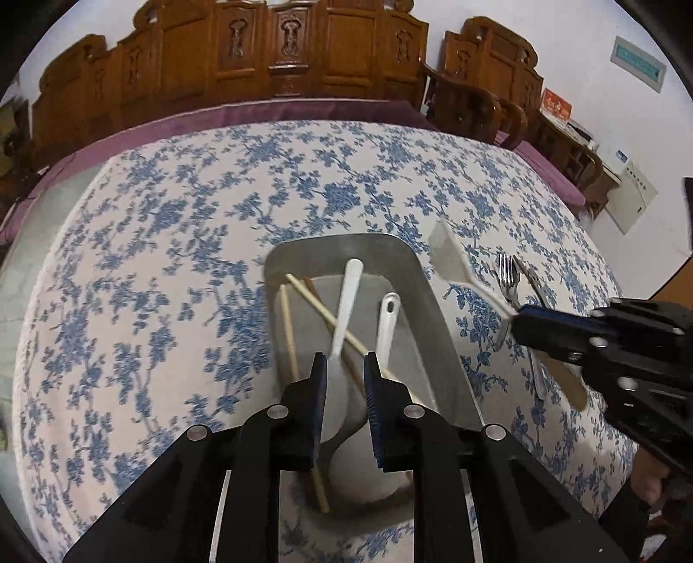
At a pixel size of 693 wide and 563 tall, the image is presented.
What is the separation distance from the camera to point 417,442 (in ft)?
0.223

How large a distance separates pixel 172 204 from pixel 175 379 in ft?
0.792

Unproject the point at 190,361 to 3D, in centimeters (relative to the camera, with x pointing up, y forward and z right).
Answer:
(-5.7, 19.2, -13.1)

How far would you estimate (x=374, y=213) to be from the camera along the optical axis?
31.8 cm

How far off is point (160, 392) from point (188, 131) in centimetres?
87.0

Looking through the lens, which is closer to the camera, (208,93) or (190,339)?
(190,339)

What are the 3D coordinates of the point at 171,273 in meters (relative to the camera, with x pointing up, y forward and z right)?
(0.022, 0.235, -0.183)

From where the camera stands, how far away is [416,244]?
299 mm

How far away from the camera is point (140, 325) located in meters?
0.199

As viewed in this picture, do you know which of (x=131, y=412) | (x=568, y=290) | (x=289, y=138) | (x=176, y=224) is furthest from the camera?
(x=289, y=138)

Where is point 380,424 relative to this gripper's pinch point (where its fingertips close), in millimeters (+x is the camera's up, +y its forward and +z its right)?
(-7, -52, 11)

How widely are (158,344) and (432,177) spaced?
439mm

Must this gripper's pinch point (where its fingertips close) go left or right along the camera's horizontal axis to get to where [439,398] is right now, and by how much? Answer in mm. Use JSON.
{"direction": "right", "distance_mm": 77}

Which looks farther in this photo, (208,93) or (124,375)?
(208,93)

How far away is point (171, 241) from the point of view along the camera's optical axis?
0.844 feet

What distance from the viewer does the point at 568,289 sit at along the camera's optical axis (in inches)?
12.08

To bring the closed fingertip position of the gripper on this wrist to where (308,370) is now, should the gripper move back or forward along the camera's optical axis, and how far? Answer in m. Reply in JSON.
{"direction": "forward", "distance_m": 0.072}

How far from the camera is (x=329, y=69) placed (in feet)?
2.679

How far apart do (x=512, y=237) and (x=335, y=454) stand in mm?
376

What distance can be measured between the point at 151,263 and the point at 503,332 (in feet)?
1.293

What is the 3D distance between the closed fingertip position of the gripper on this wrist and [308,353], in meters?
0.087

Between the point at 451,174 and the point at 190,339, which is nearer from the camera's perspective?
the point at 190,339

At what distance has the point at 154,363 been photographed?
18.4cm

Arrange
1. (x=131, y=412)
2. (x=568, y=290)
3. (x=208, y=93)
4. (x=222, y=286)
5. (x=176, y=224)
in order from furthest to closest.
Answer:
(x=208, y=93)
(x=568, y=290)
(x=176, y=224)
(x=222, y=286)
(x=131, y=412)

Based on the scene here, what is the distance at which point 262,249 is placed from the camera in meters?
0.266

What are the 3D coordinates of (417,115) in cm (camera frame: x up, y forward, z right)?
(72.6, 87.6, 28.8)

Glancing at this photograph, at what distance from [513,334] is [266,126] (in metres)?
0.536
